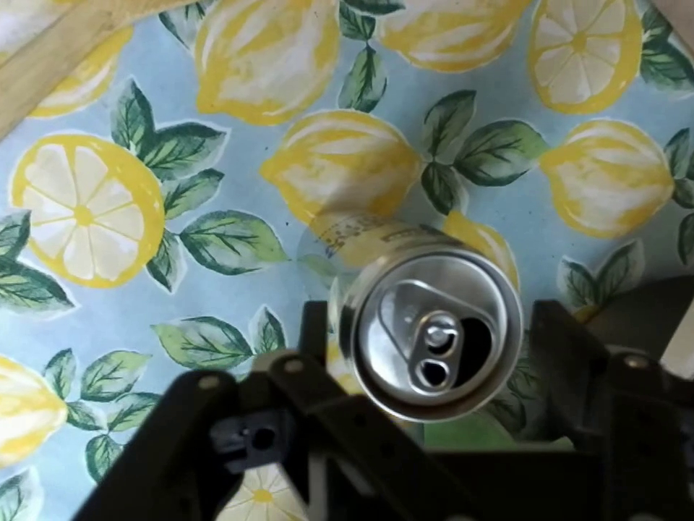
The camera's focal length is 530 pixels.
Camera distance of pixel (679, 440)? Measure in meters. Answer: approx. 0.091m
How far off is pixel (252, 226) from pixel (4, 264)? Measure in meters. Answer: approx. 0.129m
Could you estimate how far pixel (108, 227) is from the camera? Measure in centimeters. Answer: approx. 27.9cm
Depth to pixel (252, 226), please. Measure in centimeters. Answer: approx. 29.3cm
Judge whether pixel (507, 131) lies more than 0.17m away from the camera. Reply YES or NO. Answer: YES
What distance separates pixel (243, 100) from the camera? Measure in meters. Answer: approx. 0.282m
